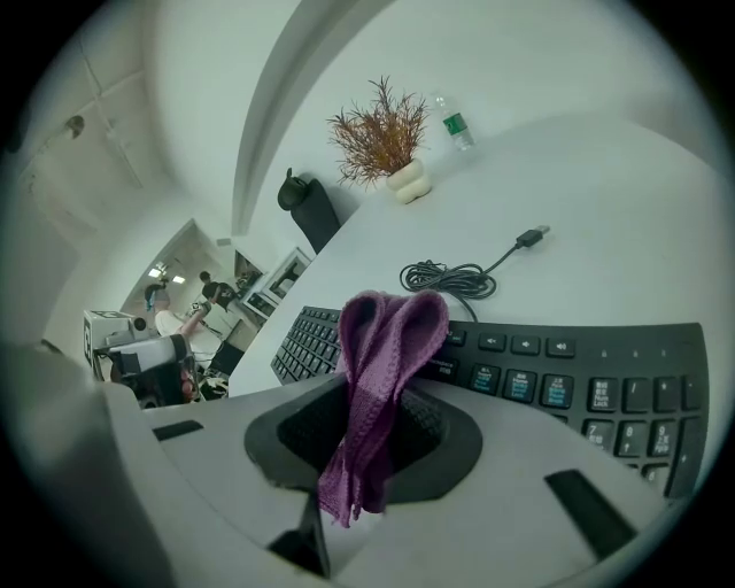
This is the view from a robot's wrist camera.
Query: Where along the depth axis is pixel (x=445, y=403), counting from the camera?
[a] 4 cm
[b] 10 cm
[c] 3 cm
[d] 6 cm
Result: d
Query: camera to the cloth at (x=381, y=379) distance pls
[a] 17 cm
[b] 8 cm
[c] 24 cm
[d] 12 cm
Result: b
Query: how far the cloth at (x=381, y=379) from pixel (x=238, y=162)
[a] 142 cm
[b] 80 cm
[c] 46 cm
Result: a
